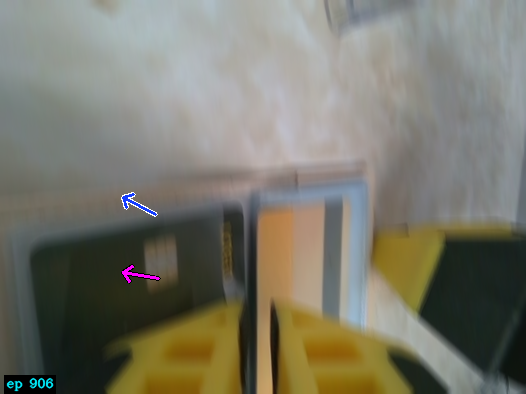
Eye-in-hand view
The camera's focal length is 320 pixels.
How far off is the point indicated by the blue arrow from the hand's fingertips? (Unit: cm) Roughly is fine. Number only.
5
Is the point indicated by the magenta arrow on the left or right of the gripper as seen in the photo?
left
